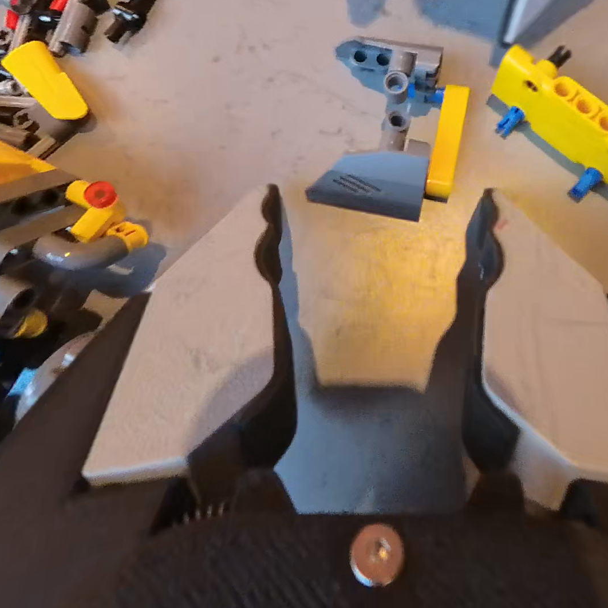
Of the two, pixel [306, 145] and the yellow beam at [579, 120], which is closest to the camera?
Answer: The yellow beam at [579, 120].
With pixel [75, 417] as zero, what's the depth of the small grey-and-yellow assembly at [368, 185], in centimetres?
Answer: 5.9 centimetres.
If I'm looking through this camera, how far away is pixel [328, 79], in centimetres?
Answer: 15.6 centimetres.
